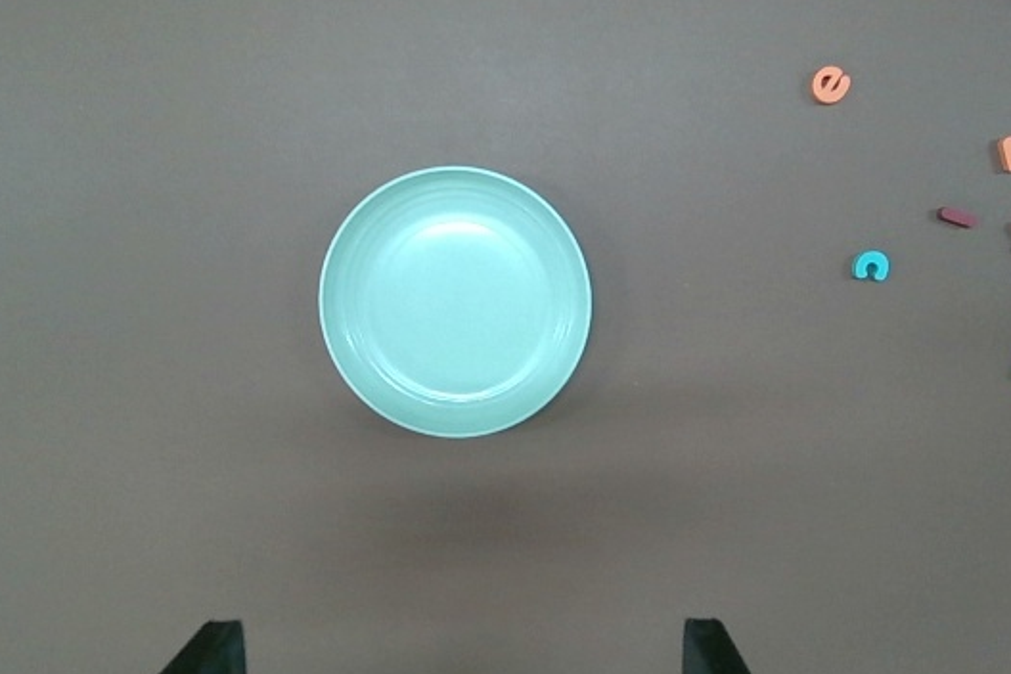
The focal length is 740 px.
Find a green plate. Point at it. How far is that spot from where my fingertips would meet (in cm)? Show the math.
Where the fingertips would meet: at (466, 635), depth ≈ 16.4 cm
Green plate: at (454, 278), depth ≈ 55.2 cm
Ahead = object depth − fingertip depth = 55.2 − 16.4 = 38.8 cm
Right of the fingertips ≈ -3.3 cm
Down from the fingertips ≈ -11.9 cm
Distance = √(ahead² + right² + down²) = √(38.8² + (-3.3)² + (-11.9)²) = 40.7 cm
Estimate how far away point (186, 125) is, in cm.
54.0
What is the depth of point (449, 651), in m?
0.608
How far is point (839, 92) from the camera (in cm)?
53.0
